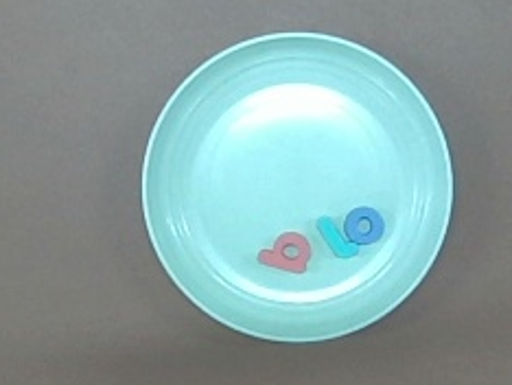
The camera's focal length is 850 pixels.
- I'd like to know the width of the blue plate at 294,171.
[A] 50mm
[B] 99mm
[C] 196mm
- C
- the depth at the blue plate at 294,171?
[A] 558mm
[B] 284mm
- A
